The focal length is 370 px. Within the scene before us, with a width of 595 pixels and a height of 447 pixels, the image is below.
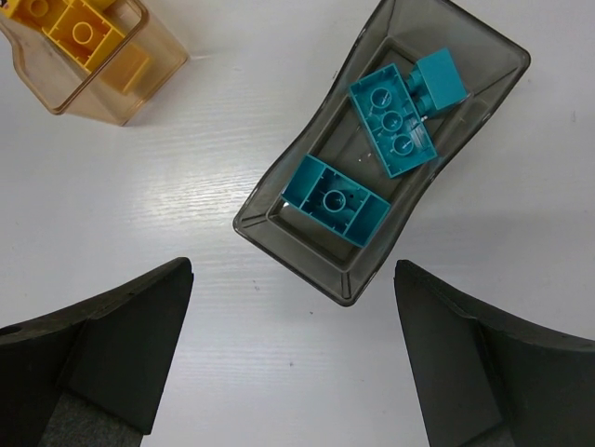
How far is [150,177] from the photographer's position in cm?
26.9

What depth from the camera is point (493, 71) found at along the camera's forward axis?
0.669ft

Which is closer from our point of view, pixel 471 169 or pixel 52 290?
pixel 471 169

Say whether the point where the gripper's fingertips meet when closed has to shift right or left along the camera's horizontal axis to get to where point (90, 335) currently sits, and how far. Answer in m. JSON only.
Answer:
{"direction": "left", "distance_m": 0.042}

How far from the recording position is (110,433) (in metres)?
0.090

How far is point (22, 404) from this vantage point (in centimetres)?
6.3

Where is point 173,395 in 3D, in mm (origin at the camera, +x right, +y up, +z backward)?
(-103, -135, -281)

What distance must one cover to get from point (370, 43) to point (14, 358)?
0.213 m

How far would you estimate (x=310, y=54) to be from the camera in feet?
0.823

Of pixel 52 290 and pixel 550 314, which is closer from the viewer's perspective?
pixel 550 314

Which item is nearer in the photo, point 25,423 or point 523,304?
point 25,423

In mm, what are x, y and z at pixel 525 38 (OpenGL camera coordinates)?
(144, 119, -237)

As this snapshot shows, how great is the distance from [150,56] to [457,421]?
244 millimetres

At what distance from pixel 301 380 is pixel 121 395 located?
196 mm

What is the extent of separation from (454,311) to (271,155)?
19.2 cm

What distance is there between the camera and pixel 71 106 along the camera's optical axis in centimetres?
20.7

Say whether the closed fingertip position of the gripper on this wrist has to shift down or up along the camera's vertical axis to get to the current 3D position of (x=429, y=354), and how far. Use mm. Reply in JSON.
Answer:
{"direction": "down", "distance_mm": 20}

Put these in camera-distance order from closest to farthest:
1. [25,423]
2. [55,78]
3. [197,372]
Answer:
[25,423], [55,78], [197,372]

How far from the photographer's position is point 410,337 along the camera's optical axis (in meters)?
0.126

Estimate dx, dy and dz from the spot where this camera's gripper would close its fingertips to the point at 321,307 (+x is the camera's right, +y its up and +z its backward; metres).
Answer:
(0.017, -0.044, -0.115)

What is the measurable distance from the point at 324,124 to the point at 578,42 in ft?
0.563

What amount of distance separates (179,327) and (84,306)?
49mm

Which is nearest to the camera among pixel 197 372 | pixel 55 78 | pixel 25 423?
pixel 25 423

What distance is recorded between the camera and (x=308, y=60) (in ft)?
0.825

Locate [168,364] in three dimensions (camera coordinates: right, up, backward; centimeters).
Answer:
(-4.8, -5.0, -12.6)

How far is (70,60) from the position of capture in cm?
26.6

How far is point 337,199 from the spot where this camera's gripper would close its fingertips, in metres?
0.084
